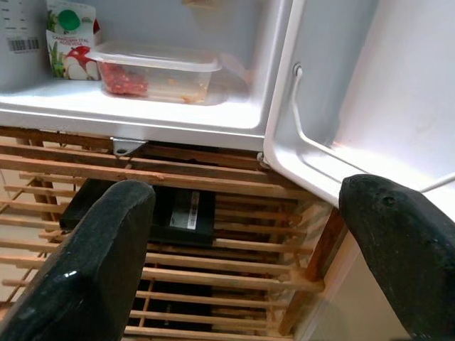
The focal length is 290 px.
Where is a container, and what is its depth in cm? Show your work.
Location: (153, 72)
Opposite edges: (99, 66), (210, 78)
Span in the image = √((210 − 99)² + (78 − 66)²) = 112 px
True span ≈ 15.5 cm
Distance from the camera = focal length × true span / span in the image = 290 × 15.5 / 112 = 40.1 cm
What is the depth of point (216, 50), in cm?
49.7
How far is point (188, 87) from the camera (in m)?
0.420
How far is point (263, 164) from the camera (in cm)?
37.4
